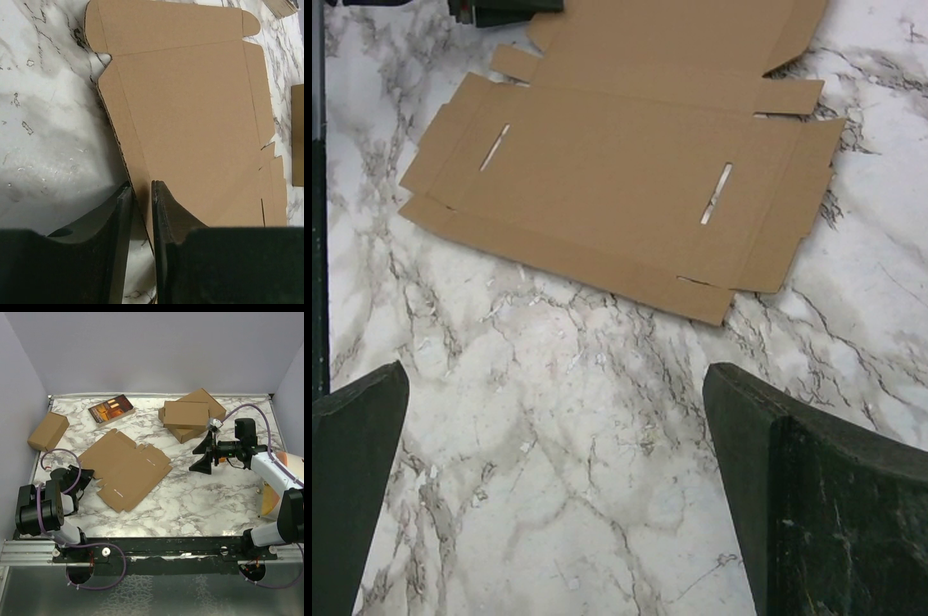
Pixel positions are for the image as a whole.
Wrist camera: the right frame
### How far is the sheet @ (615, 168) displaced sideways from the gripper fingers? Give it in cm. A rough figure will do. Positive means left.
-4

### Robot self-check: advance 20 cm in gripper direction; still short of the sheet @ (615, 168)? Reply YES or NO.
YES.

